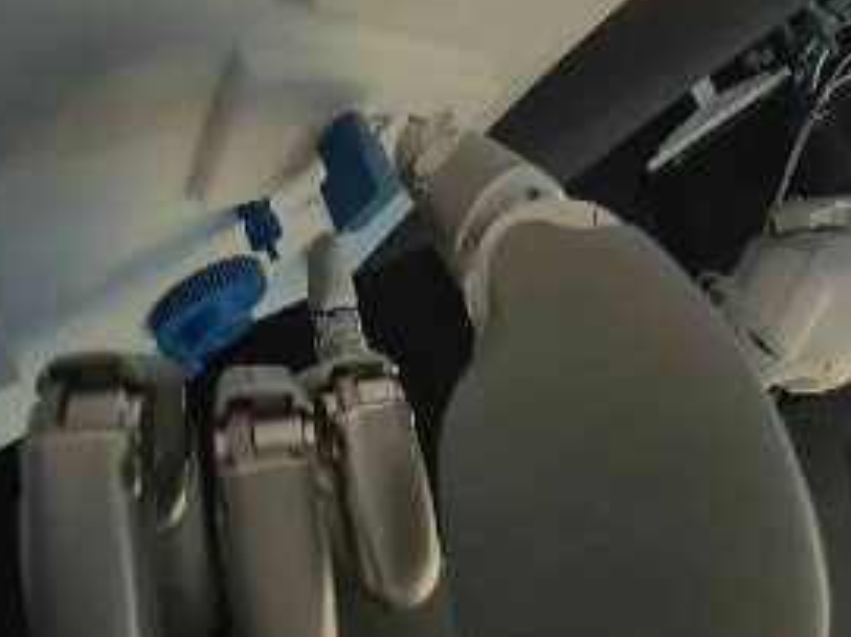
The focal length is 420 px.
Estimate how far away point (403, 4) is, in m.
0.10
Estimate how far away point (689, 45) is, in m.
0.30
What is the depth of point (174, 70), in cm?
7.6
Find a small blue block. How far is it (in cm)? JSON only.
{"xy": [362, 183], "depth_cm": 12.2}
